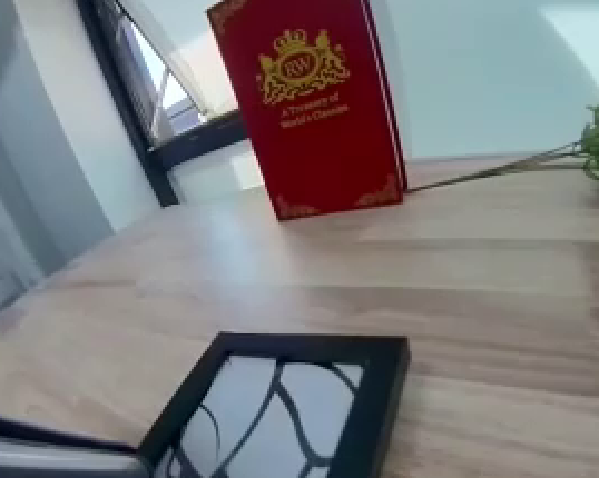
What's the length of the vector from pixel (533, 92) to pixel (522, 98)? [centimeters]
I get 3.3 centimetres.
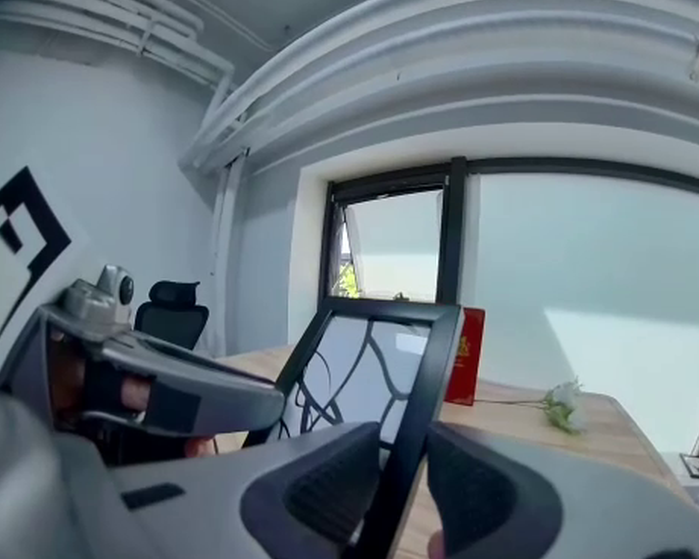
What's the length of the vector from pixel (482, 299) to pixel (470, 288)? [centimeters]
I get 8.6 centimetres.
